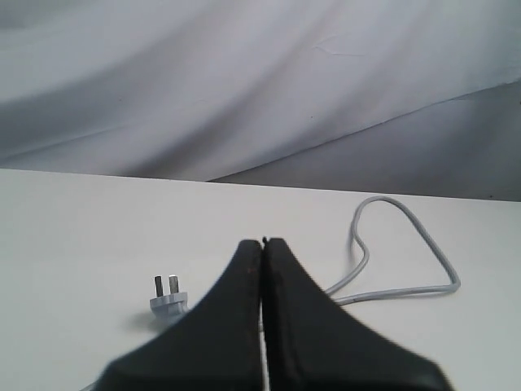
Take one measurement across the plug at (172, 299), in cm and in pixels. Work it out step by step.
Actual size ≈ 3.6 cm
Edge pixels: (149, 301), (187, 299)
Size in pixels = √((187 - 149)² + (301 - 299)²) = 38 px
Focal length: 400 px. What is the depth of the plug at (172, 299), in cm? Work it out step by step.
Depth = focal length · actual size / size in pixels = 400 · 3.6 / 38 = 37.9 cm
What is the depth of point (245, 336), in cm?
6.6
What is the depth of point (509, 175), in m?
1.055
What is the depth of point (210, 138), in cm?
92.7
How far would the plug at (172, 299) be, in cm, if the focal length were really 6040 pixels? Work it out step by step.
Depth = focal length · actual size / size in pixels = 6040 · 3.6 / 38 = 572.2 cm
